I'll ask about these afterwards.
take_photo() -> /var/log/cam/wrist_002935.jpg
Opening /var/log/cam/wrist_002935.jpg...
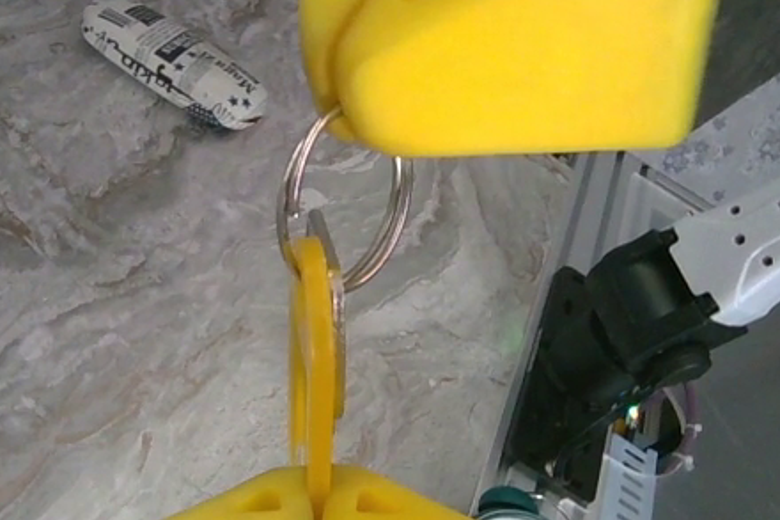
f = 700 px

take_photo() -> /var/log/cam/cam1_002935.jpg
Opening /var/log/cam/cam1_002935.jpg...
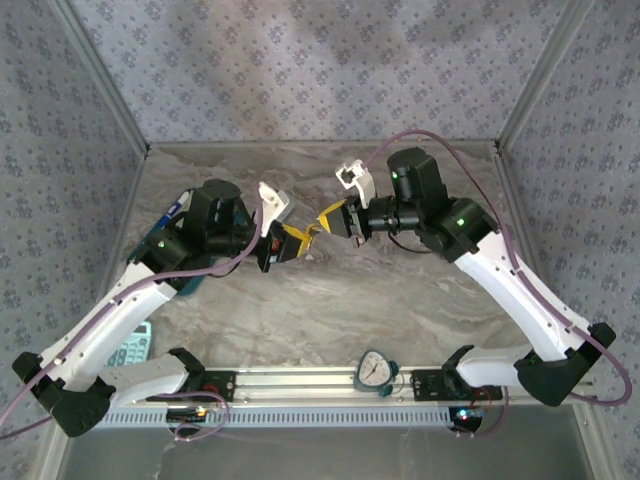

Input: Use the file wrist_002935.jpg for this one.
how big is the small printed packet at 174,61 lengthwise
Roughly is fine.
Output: 16 centimetres
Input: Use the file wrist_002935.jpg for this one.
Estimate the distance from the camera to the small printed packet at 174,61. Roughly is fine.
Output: 54 centimetres
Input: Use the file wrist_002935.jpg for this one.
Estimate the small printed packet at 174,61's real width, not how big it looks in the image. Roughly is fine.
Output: 6 centimetres
